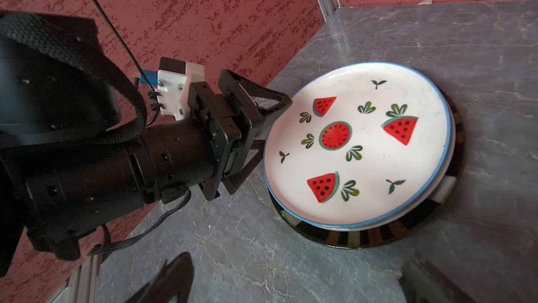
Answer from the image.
forward end effector travel left to the dark striped plate at (373, 238) (cm) = 7
the watermelon plate at (356, 142) depth from viewpoint (cm) = 24
required lateral move for the watermelon plate at (356, 142) = right
the dark striped plate at (373, 238) side relative to gripper (left/right) = right
